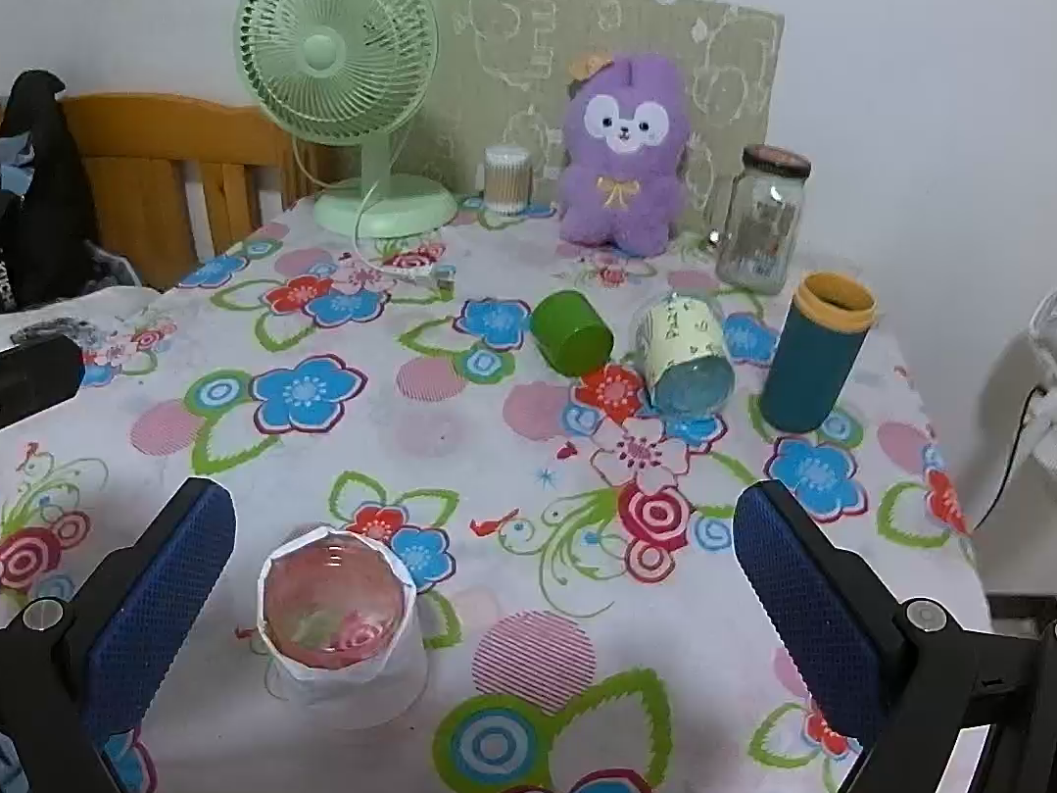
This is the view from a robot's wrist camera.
### A tight bounding box around the jar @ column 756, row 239 must grow to also include the green lid. Which side edge has to be pushed outward, the left or right one?
(A) right (B) left
(B) left

### If the green lid and the jar were both pushed rightward across the camera's view, which of the green lid or the jar would be in the lead?
(A) the green lid (B) the jar
(B) the jar

### Suppose we store range-from-camera for the cup and the jar. Which gets the maximum of the two ranges, the jar or the cup?
(A) the cup (B) the jar
(B) the jar

### If the rule is 'grab the jar unless it is farther from the camera than the cup', should the jar be grabbed?
(A) no (B) yes
(A) no

